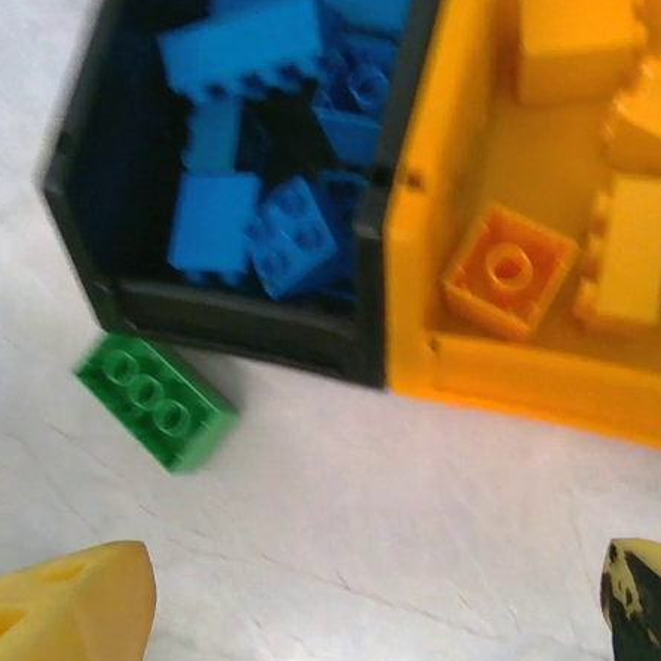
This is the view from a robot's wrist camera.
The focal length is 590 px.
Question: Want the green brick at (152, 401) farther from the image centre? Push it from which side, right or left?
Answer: right

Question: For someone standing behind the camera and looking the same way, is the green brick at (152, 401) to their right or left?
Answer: left

